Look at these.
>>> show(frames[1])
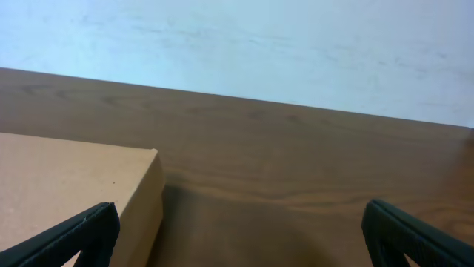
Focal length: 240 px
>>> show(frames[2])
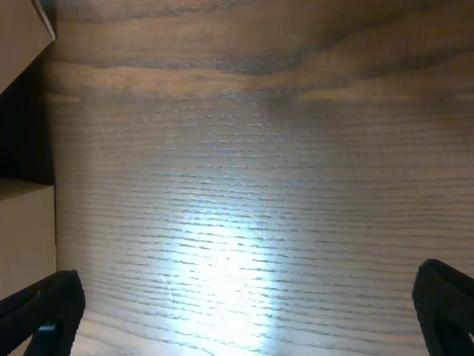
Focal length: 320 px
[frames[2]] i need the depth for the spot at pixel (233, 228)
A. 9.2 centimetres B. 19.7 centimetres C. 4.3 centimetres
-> B.
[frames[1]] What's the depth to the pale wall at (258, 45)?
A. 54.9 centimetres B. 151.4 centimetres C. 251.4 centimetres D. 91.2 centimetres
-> A.
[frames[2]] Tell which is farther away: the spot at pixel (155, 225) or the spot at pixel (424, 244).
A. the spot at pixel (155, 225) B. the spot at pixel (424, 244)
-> A.
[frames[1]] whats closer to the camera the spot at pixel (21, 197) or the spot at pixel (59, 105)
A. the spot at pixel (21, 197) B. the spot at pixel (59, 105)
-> A.
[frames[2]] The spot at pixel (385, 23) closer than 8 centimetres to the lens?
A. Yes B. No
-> B.
